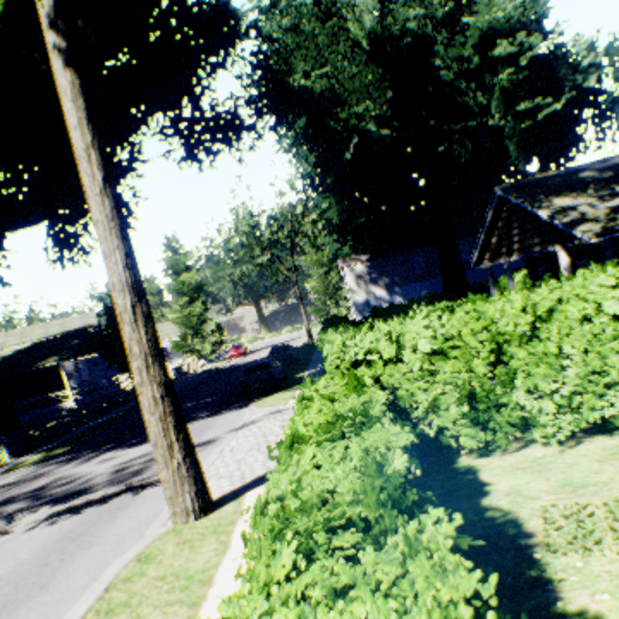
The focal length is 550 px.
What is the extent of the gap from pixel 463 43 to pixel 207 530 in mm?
36770

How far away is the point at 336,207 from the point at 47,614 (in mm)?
44248

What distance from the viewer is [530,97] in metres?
35.8

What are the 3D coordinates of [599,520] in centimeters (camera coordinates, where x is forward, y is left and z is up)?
(671, -382, -277)

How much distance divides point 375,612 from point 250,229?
5565 cm

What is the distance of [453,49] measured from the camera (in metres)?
35.2

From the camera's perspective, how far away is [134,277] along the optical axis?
35.9 ft

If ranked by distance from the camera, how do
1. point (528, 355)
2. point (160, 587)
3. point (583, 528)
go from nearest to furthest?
point (583, 528), point (160, 587), point (528, 355)

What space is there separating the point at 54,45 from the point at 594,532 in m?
12.3

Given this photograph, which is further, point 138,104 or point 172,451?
point 138,104

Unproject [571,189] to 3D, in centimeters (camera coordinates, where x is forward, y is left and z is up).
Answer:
(1569, -741, 325)

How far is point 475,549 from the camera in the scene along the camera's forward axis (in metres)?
6.80

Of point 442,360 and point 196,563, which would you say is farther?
point 442,360

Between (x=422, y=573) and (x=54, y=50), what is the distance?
39.2 ft

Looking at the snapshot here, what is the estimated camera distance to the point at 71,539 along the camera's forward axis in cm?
1181

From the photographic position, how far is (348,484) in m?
4.41

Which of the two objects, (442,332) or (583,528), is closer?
(583,528)

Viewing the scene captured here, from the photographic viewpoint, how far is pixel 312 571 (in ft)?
9.75

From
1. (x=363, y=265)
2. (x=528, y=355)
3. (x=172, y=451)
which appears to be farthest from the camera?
(x=363, y=265)

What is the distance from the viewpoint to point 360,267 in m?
58.4

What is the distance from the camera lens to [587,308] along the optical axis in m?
9.56

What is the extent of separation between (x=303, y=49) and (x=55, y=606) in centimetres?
3454

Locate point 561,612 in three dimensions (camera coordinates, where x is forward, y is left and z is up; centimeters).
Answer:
(508, -257, -309)
